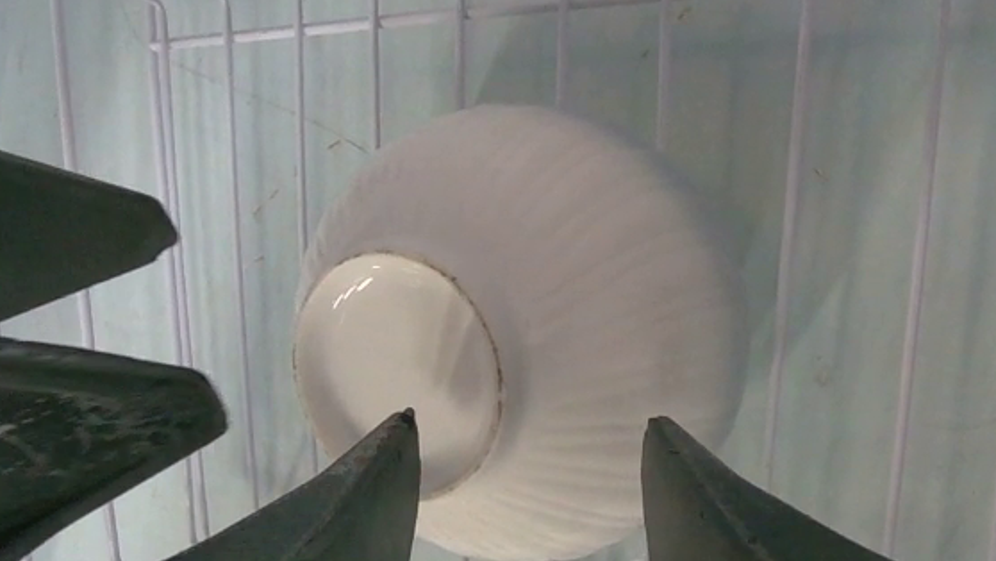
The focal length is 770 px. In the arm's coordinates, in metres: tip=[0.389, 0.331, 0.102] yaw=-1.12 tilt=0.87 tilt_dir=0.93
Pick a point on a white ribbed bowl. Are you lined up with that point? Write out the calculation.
White ribbed bowl: at (522, 295)
Going straight down, the gripper lands at: (528, 427)
Gap right in the image ≈ -0.002 m
Gap up in the image ≈ 0.026 m
Image right, in the arm's axes = (cos(yaw), sin(yaw)) = (cos(-1.12), sin(-1.12)) = (0.436, -0.900)
Image up, in the arm's axes = (-sin(yaw), cos(yaw)) = (0.900, 0.436)
Move = gap right * image right + gap up * image up = -0.002 * (0.436, -0.900) + 0.026 * (0.900, 0.436) = (0.023, 0.013) m
Target = tip + move = (0.389, 0.331) + (0.023, 0.013) = (0.412, 0.344) m
Length of the move = sqrt(0.023^2 + 0.013^2) = 0.026 m
Lined up (within 0.02 m)? 0.026 >= 0.02, so no
